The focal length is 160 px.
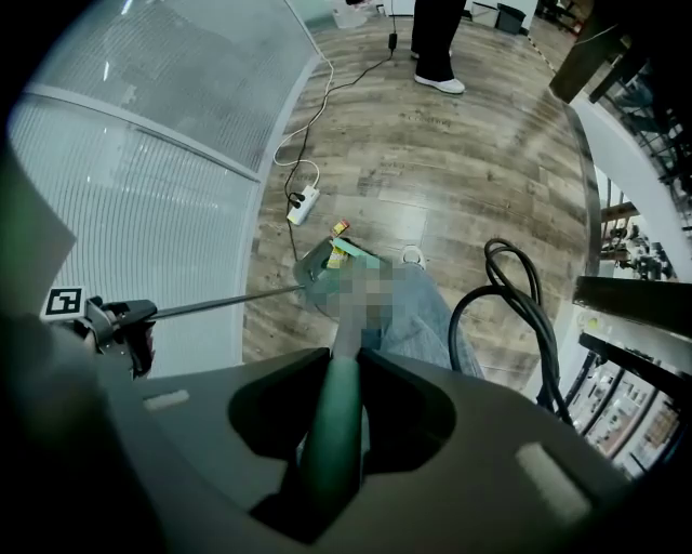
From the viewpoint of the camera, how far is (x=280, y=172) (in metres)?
0.874

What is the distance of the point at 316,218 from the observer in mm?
808

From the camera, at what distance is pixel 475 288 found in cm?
60.0

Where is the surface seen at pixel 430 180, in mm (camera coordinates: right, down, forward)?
(378, -419, 632)

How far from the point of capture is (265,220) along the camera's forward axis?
916 millimetres

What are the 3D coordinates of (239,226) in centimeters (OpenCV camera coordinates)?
(-65.2, -28.3, 87.2)

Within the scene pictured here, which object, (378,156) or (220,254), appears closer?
(378,156)

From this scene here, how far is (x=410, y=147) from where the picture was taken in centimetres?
64.7

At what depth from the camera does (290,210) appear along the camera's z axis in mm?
857

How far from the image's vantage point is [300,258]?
0.846 m

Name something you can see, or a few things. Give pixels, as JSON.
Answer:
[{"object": "single green broom", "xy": [333, 434]}]

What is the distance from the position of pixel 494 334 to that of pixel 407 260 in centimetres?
54.9

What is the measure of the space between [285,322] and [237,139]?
3.543ft

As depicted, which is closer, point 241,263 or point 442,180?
point 442,180

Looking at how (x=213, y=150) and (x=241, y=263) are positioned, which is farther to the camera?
(x=241, y=263)

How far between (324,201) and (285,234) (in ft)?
0.926

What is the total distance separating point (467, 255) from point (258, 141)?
1292 mm

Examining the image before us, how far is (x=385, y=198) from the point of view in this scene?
699 mm
